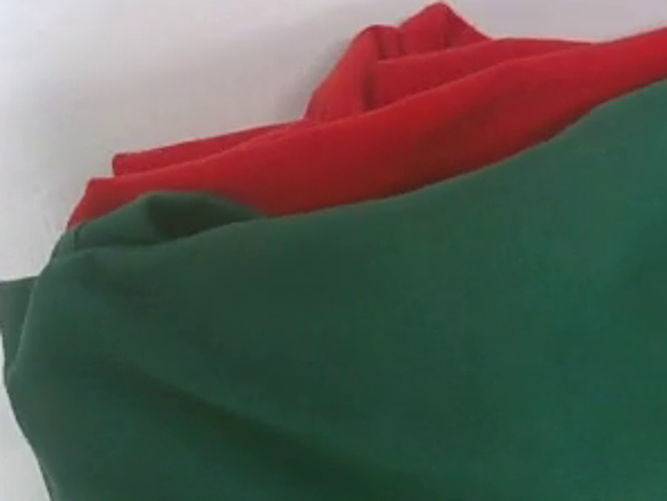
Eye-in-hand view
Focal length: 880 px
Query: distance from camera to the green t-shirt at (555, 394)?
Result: About 21.1 centimetres
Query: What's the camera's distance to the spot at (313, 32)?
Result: About 27.0 centimetres
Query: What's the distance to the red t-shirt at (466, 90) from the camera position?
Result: About 23.3 centimetres
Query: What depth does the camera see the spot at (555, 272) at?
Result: About 21.1 centimetres
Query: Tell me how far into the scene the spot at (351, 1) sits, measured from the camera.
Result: About 27.1 centimetres
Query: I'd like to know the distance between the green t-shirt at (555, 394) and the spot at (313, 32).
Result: About 12.8 centimetres
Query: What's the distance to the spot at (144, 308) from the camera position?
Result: About 20.0 centimetres
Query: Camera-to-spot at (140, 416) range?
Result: About 20.1 centimetres
